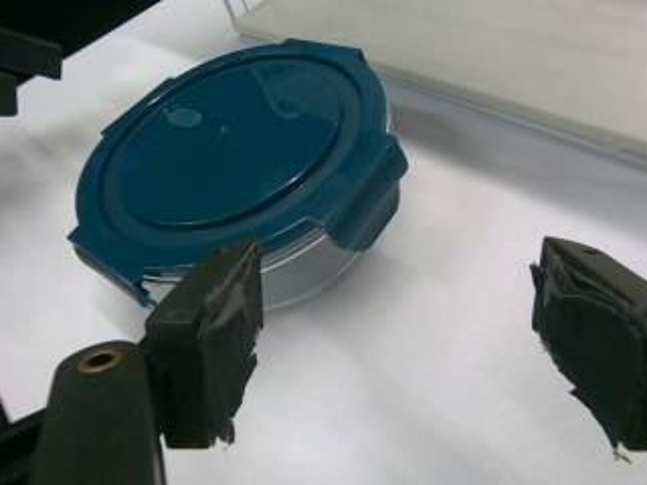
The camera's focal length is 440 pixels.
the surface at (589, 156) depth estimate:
9 inches
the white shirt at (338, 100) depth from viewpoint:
Not in view
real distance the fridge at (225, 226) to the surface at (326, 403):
No fridge in this image
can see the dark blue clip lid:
1
